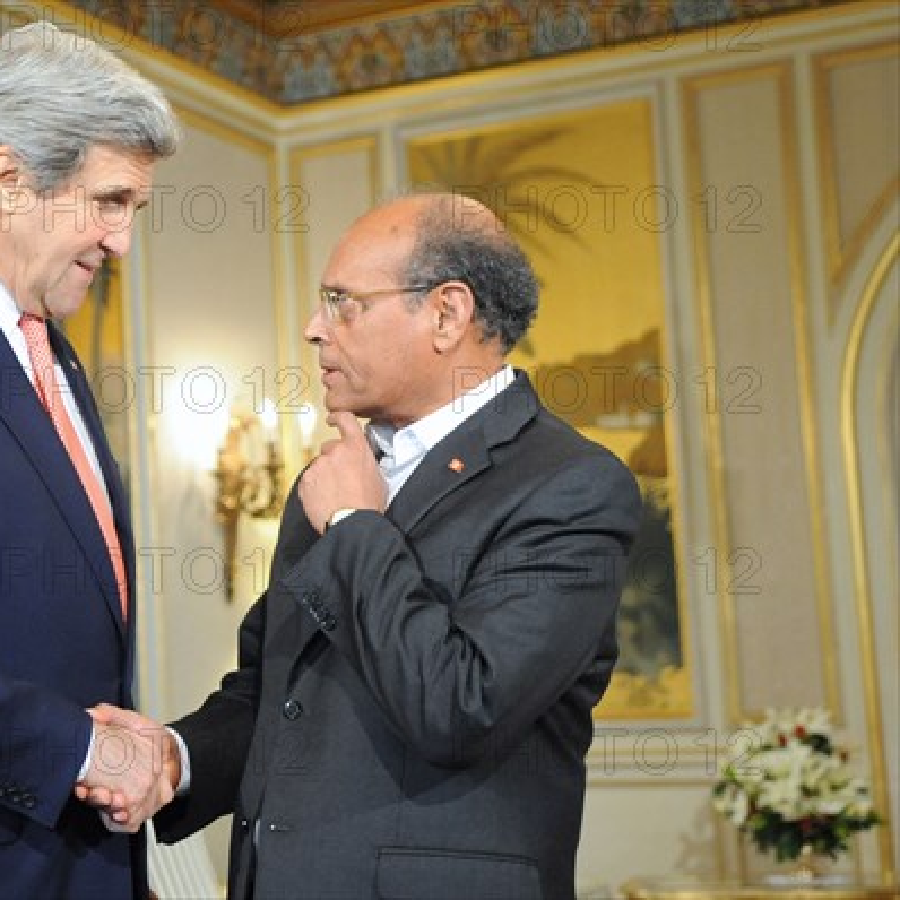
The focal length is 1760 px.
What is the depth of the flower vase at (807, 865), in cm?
625.8
